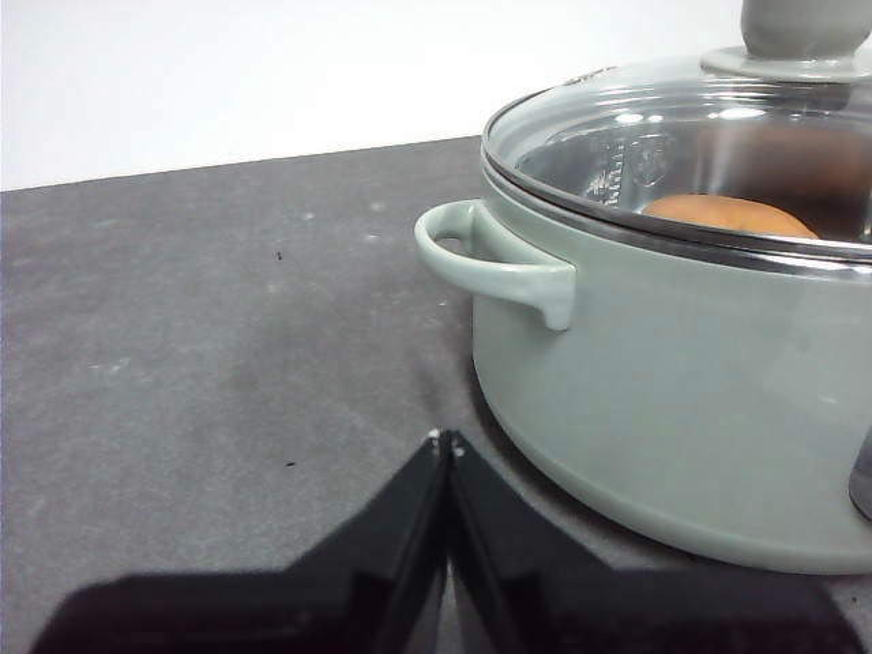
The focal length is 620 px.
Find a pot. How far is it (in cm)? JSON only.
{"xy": [676, 367], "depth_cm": 19.3}
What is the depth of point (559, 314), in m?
0.212
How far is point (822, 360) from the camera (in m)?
0.172
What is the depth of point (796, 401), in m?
0.181
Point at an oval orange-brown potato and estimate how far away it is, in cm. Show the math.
Position in the image: (706, 210)
Edge pixels: (655, 200), (804, 225)
Span in the image = sqrt((804 - 655)^2 + (225 - 200)^2) = 151 px
True span: about 6.8 cm
Depth = focal length * true span / span in the image = 620 * 6.8 / 151 = 27.9 cm
